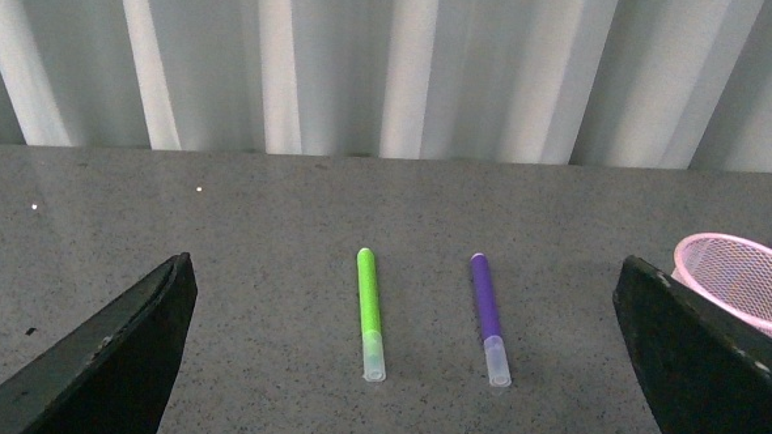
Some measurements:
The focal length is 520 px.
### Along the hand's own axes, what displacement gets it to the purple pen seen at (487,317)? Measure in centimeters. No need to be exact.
In gripper coordinates, the offset from the fingertips to the purple pen seen at (487,317) is 10cm to the right, 26cm down and 24cm forward.

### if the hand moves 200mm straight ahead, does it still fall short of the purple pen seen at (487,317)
Yes.

